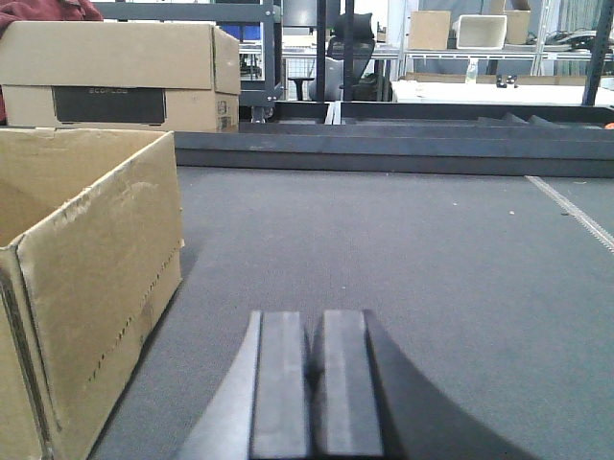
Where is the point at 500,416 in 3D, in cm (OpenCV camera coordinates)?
(16.7, 17.4, 41.2)

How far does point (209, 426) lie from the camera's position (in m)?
0.075

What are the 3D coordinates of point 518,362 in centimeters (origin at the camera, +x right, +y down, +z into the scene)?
(21.0, 14.7, 47.4)

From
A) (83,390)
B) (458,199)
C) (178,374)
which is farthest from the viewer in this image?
(458,199)

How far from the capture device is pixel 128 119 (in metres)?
1.065

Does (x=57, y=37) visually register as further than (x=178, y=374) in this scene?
Yes

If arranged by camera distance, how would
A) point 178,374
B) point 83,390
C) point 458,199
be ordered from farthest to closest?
point 458,199
point 178,374
point 83,390

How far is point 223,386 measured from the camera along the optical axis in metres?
0.087

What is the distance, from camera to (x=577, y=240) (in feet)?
2.386

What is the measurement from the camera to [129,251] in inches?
16.56

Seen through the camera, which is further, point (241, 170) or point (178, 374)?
point (241, 170)

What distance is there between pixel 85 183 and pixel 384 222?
449 mm

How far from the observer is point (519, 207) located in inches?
33.13

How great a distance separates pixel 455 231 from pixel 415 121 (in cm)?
106.3

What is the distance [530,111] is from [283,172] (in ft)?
4.022

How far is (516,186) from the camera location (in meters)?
0.929

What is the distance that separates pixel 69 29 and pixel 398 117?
114.6 centimetres

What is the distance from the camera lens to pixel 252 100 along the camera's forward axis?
162.5 cm

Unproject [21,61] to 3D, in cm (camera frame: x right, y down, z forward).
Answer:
(-61.9, -33.2, 104.0)

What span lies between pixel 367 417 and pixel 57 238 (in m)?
0.284

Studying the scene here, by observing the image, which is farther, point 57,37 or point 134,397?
point 57,37

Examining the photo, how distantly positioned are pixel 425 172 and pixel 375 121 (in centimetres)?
76.4

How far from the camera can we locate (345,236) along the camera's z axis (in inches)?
29.00
